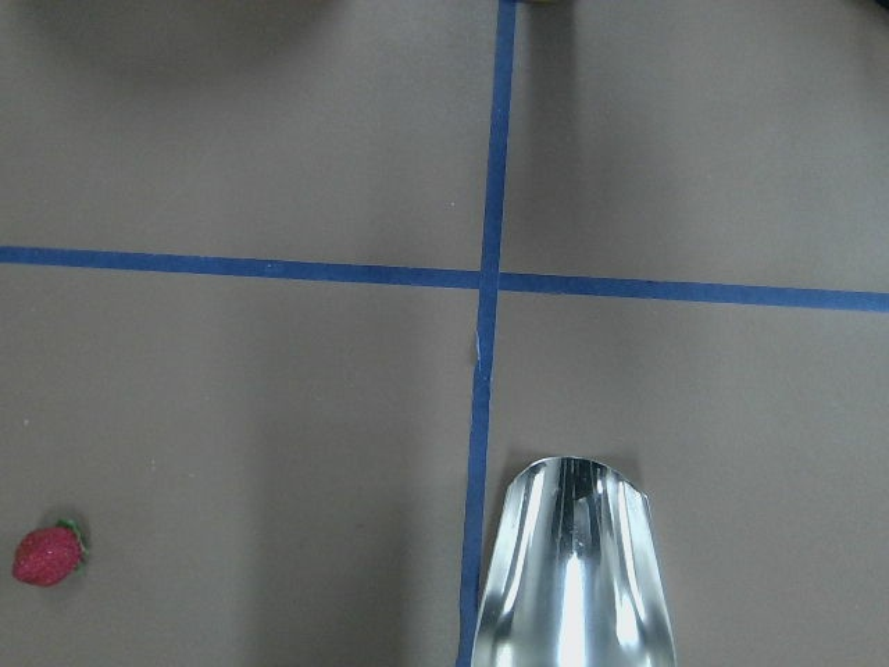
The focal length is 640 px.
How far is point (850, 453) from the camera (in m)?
0.335
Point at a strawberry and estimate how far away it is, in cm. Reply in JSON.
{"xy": [50, 553], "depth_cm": 33.4}
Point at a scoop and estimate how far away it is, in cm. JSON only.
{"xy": [570, 570], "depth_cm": 32.5}
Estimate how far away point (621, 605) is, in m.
0.320
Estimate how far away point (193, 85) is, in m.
0.363
